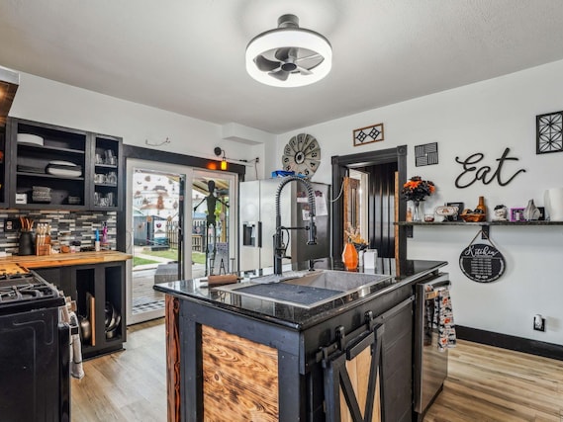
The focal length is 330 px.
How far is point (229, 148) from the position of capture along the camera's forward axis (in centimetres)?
490

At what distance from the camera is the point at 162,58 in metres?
2.80

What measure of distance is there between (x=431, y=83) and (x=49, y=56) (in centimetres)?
361

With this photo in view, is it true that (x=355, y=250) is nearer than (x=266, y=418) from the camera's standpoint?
No

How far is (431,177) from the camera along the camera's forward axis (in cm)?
375

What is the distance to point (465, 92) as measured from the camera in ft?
11.6

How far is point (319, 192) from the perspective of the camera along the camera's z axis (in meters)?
4.42

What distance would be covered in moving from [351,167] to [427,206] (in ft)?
4.53

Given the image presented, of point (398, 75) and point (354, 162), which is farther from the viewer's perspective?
point (354, 162)

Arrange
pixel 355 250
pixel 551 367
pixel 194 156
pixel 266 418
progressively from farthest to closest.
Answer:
pixel 194 156 → pixel 551 367 → pixel 355 250 → pixel 266 418

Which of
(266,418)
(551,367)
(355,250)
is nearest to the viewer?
(266,418)

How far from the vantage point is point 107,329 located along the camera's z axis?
2.99 metres

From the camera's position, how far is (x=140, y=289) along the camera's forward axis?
412 centimetres

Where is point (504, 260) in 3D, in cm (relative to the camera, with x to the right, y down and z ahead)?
(216, 48, 326)

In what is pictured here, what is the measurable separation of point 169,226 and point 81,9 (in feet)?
8.63

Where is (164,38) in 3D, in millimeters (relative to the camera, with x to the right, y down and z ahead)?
(-900, -1332, 2476)

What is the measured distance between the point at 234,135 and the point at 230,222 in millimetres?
1277

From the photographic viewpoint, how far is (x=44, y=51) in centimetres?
264

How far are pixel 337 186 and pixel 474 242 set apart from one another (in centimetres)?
180

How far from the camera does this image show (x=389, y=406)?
5.44 feet

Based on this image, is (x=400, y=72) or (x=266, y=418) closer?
(x=266, y=418)

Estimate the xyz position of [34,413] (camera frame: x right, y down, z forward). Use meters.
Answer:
(-1.24, 1.02, 1.59)

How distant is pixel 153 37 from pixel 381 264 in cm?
241
